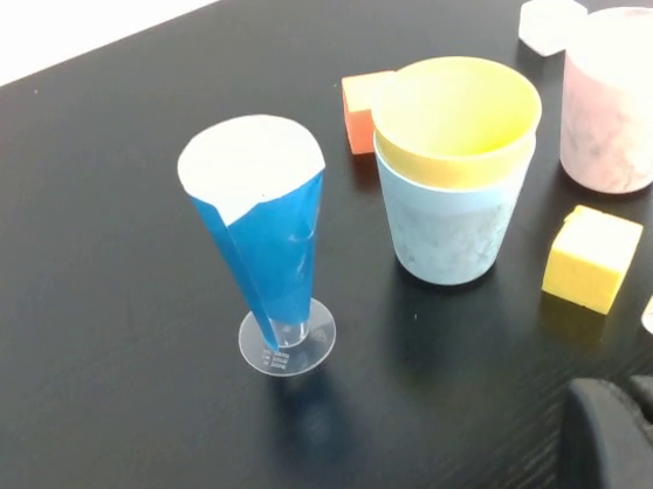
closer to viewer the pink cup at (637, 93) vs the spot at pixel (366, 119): the pink cup at (637, 93)
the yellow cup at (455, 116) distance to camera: 370 millimeters
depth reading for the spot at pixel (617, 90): 369 millimeters
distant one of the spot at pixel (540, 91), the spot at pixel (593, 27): the spot at pixel (540, 91)
